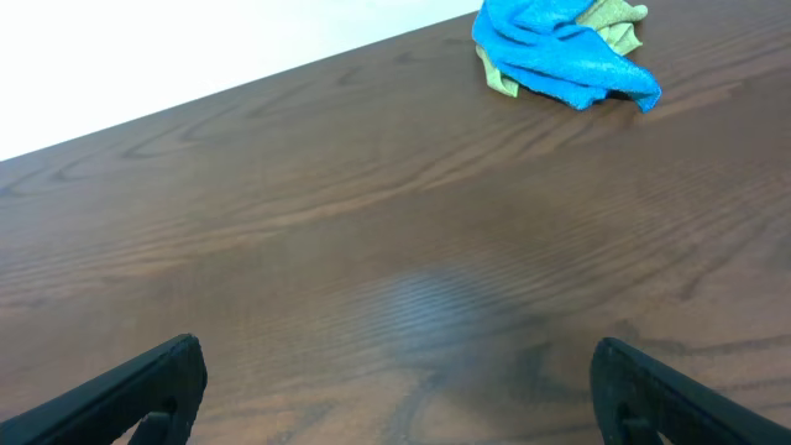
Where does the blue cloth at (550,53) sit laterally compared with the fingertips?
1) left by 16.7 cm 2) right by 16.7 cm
2
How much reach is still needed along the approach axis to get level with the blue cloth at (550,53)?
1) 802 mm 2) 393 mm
2
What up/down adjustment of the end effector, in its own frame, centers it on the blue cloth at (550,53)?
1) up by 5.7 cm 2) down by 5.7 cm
1
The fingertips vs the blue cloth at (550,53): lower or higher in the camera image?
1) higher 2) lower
2
